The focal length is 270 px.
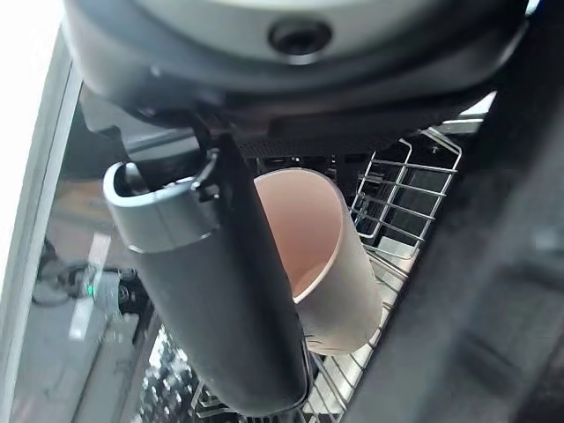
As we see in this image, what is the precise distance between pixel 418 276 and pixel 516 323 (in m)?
0.026

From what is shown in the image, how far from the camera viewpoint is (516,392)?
0.202 ft

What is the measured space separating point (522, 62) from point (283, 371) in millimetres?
93

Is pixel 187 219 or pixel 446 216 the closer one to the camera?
pixel 187 219

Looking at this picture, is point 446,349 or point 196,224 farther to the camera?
point 446,349

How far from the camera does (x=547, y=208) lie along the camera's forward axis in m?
0.061

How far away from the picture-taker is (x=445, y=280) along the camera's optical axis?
80mm

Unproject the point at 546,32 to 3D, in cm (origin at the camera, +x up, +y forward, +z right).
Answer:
(3.5, 4.8, 5.0)

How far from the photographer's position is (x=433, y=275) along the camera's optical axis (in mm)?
83

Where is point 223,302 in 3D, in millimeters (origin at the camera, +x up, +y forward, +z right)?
(-19, 63, -14)

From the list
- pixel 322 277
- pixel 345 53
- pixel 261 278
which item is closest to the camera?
pixel 345 53

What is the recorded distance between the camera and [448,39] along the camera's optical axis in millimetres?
44

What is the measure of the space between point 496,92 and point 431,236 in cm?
4.2

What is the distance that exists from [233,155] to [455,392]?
88 mm

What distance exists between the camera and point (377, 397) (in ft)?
0.294

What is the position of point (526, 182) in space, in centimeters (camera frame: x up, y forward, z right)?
(0.9, 6.4, 6.0)

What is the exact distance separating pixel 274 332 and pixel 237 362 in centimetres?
1.3

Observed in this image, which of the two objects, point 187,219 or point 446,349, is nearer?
point 187,219

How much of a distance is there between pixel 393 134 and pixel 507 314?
0.055m

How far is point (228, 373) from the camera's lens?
72 mm

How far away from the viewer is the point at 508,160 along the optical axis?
67 millimetres

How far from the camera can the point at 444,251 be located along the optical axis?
0.081 meters

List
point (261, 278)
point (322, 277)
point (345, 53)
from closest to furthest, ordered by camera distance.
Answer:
point (345, 53), point (261, 278), point (322, 277)
